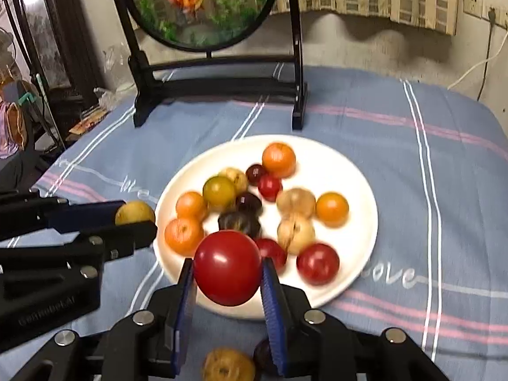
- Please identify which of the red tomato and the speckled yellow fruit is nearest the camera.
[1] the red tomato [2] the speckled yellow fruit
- 1
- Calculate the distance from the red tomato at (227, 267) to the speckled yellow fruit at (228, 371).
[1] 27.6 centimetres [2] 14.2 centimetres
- 2
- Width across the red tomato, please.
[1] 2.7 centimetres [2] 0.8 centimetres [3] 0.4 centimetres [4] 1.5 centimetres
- 1
